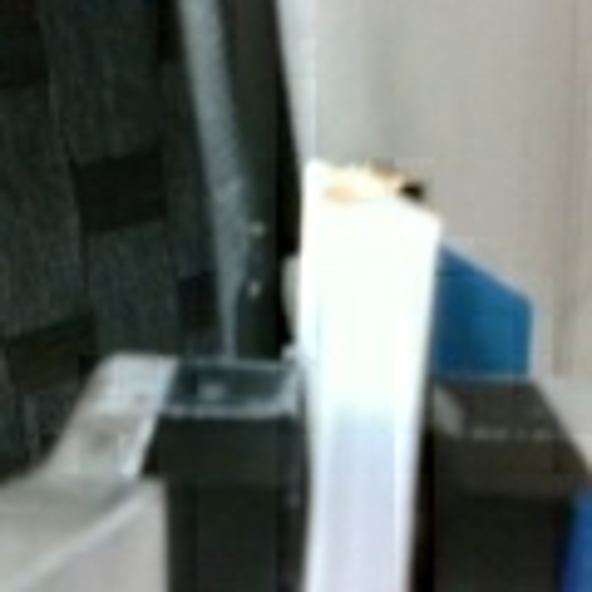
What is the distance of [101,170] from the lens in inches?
11.07

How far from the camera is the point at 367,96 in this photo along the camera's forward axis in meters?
0.208

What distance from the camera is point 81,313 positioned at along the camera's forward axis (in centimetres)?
30.0

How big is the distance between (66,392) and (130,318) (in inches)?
1.58

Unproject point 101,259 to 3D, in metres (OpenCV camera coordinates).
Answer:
(-0.086, -0.024, 0.295)

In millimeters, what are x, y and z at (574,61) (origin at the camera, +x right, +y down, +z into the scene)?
(85, -86, 252)

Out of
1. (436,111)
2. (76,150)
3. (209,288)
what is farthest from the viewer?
(209,288)

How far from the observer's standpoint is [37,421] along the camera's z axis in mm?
310

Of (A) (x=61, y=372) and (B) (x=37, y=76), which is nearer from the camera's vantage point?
(B) (x=37, y=76)

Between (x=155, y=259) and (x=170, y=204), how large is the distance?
0.076 ft

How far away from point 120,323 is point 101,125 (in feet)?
0.265

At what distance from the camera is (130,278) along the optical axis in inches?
12.01

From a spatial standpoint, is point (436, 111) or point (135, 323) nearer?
point (436, 111)

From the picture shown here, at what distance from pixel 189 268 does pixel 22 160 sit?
80 millimetres

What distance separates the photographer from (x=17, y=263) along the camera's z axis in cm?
27.7

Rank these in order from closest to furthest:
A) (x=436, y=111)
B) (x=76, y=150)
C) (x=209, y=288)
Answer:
(x=436, y=111)
(x=76, y=150)
(x=209, y=288)

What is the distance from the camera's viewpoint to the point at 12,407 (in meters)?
0.301

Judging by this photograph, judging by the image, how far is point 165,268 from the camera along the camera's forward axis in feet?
1.022

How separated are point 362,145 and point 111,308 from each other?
0.143 meters

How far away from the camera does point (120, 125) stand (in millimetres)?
279

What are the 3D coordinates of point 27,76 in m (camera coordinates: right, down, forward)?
(-0.098, -0.082, 0.255)

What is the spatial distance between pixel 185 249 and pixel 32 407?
0.291 ft
